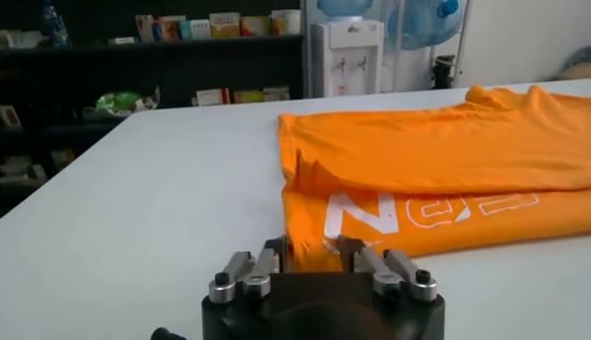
Would you say pixel column 495, row 30 or pixel column 524, row 194 is farther from the camera?
=> pixel column 495, row 30
distance pixel column 495, row 30 and pixel column 524, row 194
Use centimetres. Digits only.
=> 201
How far would I have to move to get from pixel column 289, row 13 to pixel column 421, row 196 in a straight line (centimetres)? Digits only.
=> 140
Is pixel column 421, row 196 or is pixel column 191, row 91 the farther one from the camera?
=> pixel column 191, row 91
